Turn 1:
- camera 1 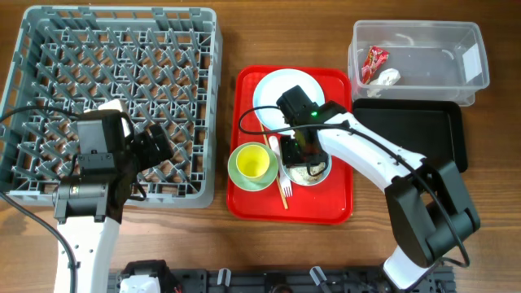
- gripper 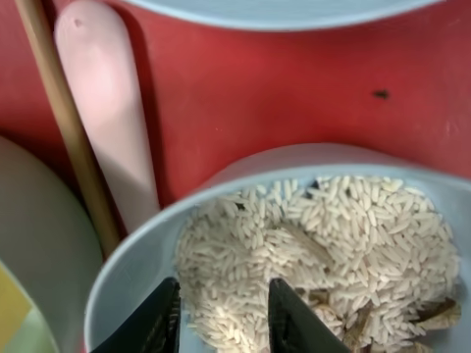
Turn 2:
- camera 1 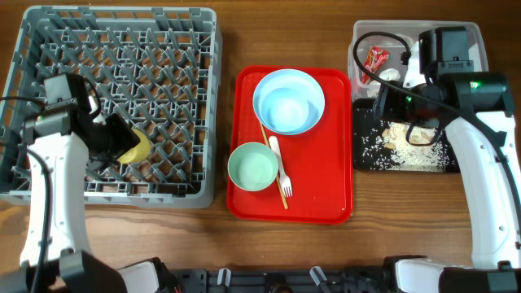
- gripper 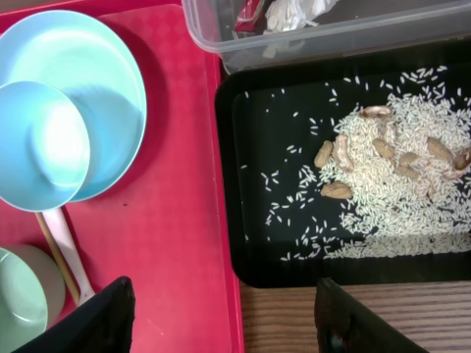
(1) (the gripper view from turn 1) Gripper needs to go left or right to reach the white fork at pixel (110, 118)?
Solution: Left.
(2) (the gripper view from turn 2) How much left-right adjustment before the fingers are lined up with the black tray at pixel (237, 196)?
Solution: That's 0.5 in right.
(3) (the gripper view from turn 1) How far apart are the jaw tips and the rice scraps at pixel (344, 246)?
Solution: The rice scraps at pixel (344, 246) is 1.6 in away.
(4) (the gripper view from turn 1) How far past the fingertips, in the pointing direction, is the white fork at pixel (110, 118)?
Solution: I'd say 0.9 in.
